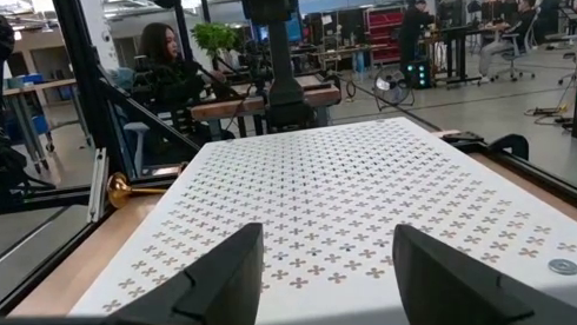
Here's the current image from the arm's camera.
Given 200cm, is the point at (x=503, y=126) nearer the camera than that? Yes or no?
no
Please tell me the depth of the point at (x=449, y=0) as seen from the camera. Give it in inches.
That's 199.7in.
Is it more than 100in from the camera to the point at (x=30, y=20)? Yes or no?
yes
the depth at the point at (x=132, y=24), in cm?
I'd estimate 445.9cm.
